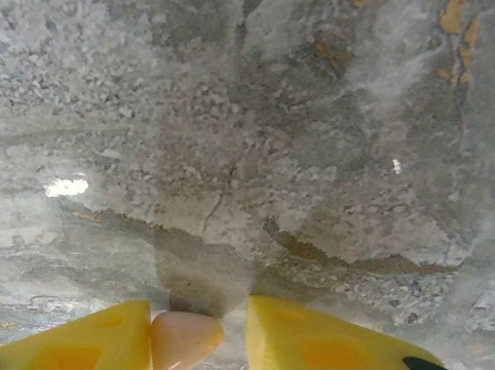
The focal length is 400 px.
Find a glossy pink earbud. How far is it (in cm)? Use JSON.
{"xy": [184, 343], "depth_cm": 8.9}
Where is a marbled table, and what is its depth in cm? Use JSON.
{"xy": [174, 73], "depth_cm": 6.5}
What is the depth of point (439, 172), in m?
0.069
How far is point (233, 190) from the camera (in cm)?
7.6
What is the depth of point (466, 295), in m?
0.084
